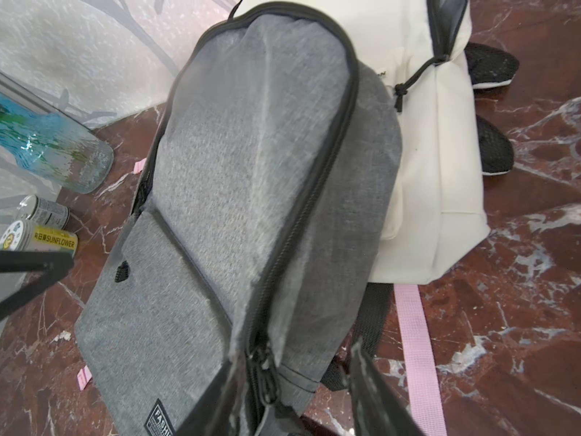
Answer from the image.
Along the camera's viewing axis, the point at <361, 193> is fifteen centimetres out.
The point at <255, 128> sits seventeen centimetres from the camera.
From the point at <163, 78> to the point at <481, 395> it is seventy-two centimetres.
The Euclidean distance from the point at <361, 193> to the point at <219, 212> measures eleven centimetres.
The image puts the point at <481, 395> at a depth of twenty centimetres.
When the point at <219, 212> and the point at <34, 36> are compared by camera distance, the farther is the point at <34, 36>.
